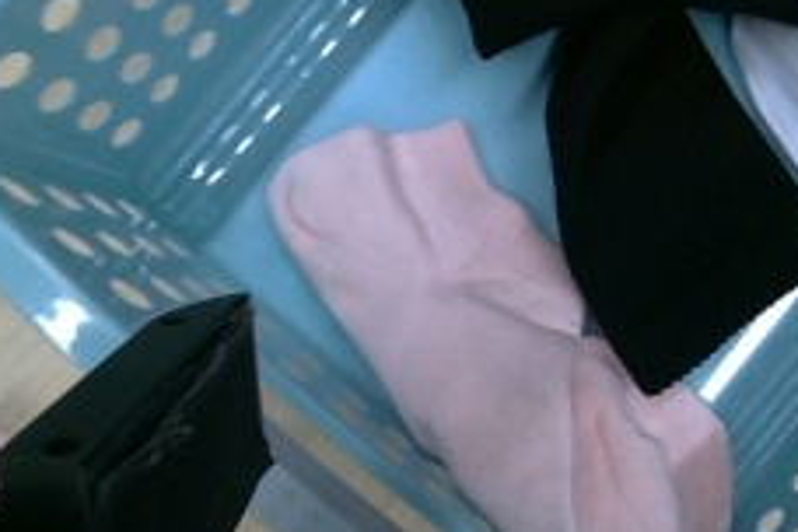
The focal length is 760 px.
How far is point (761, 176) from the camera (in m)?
0.213
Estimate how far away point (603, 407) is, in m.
0.198
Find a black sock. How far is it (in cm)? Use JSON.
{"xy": [677, 201], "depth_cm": 21.3}
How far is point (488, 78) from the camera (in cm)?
21.9
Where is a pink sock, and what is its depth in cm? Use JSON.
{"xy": [512, 379], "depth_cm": 18.4}
